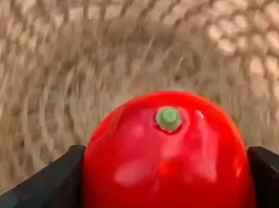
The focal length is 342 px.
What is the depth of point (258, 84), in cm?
34.7
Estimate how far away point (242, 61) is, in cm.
35.2
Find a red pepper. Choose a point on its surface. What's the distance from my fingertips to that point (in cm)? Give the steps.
Where the fingertips would meet: pixel (172, 158), depth ≈ 10.9 cm
Red pepper: pixel (166, 185), depth ≈ 8.0 cm
Ahead = object depth - fingertip depth = 8.0 - 10.9 = -2.9 cm
Right of the fingertips ≈ -0.4 cm
Down from the fingertips ≈ 0.1 cm
Distance = sqrt(ahead^2 + right^2 + down^2) = sqrt((-2.9)^2 + (-0.4)^2 + 0.1^2) = 2.9 cm
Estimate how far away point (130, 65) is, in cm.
39.4
